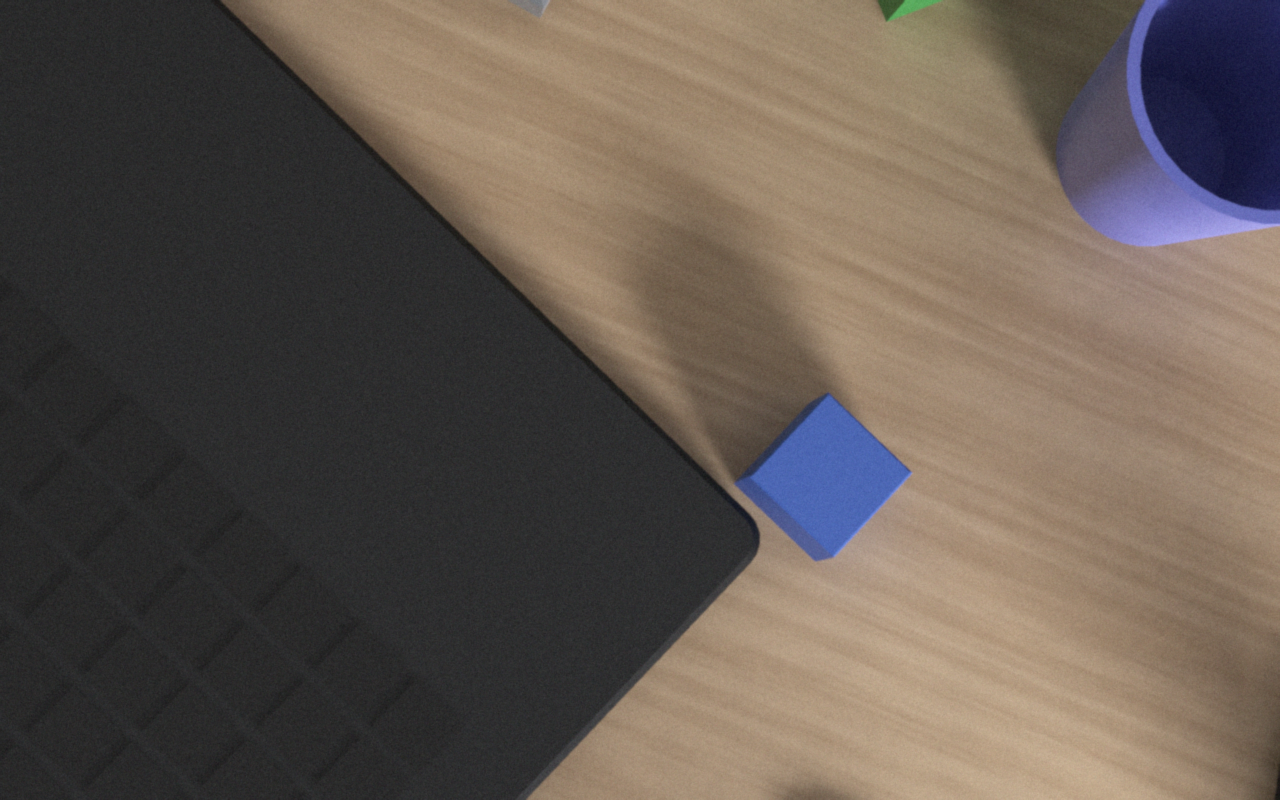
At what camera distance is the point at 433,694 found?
0.723m

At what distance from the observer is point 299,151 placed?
2.403 feet

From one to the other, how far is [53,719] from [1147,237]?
28.7 centimetres

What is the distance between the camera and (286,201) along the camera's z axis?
73.1cm

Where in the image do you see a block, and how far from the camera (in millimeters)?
(823,478), 725 millimeters

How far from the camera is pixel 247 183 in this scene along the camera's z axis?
0.730m

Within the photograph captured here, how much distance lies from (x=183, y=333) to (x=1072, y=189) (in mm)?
222

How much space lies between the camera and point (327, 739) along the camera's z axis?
0.719 m

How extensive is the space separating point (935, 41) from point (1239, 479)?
0.441 ft

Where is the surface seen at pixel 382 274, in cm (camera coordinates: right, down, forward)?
(-6.2, -3.0, 73.2)

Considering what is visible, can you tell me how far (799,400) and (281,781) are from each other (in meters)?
0.158

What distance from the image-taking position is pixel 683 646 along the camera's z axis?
746 millimetres

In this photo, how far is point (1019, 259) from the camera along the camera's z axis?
30.06 inches

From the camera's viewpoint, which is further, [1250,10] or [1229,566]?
[1229,566]

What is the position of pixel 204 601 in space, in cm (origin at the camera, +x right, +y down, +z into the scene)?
(-10.3, 4.8, 71.9)

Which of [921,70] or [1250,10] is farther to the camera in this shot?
[921,70]

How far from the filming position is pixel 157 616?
718 millimetres
